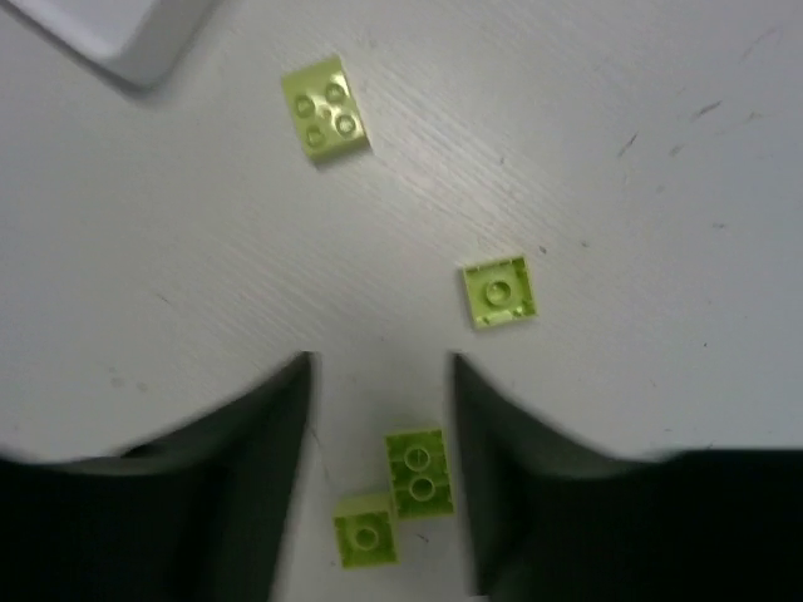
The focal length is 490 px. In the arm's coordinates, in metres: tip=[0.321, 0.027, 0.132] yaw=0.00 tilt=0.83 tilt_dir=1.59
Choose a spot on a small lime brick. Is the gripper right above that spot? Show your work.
Small lime brick: pixel (417, 452)
Going straight down, the gripper lands at: (396, 327)
Gap right in the picture ≈ 0.011 m
Gap up in the picture ≈ -0.062 m
Picture right, in the arm's axes = (cos(yaw), sin(yaw)) = (cos(0.00), sin(0.00)) = (1.000, 0.000)
Picture up, in the arm's axes = (-sin(yaw), cos(yaw)) = (0.000, 1.000)
Move = gap right × picture right + gap up × picture up = 0.011 × (1.000, 0.000) + (-0.062) × (0.000, 1.000) = (0.011, -0.062) m
New position = tip + move = (0.321, 0.027) + (0.011, -0.062) = (0.332, -0.035) m
Distance to move = √(0.011² + (-0.062)²) = 0.063 m
Lined up (within 0.02 m)? 0.063 ≥ 0.02, so no
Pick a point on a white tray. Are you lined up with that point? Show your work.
White tray: pixel (134, 38)
Going straight down, the gripper lands at: (396, 327)
Gap right in the picture ≈ -0.120 m
Gap up in the picture ≈ 0.137 m
Picture right, in the arm's axes = (cos(yaw), sin(yaw)) = (cos(0.00), sin(0.00)) = (1.000, 0.000)
Picture up, in the arm's axes = (-sin(yaw), cos(yaw)) = (0.000, 1.000)
Move = gap right × picture right + gap up × picture up = -0.120 × (1.000, 0.000) + 0.137 × (0.000, 1.000) = (-0.120, 0.137) m
New position = tip + move = (0.321, 0.027) + (-0.120, 0.137) = (0.201, 0.164) m
Distance to move = √((-0.120)² + 0.137²) = 0.182 m
Lined up (within 0.02 m)? 0.182 ≥ 0.02, so no
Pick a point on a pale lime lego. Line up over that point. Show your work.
Pale lime lego: pixel (321, 103)
Going straight down, the gripper lands at: (396, 327)
Gap right in the picture ≈ -0.036 m
Gap up in the picture ≈ 0.112 m
Picture right, in the arm's axes = (cos(yaw), sin(yaw)) = (cos(0.00), sin(0.00)) = (1.000, 0.000)
Picture up, in the arm's axes = (-sin(yaw), cos(yaw)) = (0.000, 1.000)
Move = gap right × picture right + gap up × picture up = -0.036 × (1.000, 0.000) + 0.112 × (0.000, 1.000) = (-0.036, 0.112) m
New position = tip + move = (0.321, 0.027) + (-0.036, 0.112) = (0.285, 0.139) m
Distance to move = √((-0.036)² + 0.112²) = 0.118 m
Already lined up (within 0.02 m)? 0.118 ≥ 0.02, so no
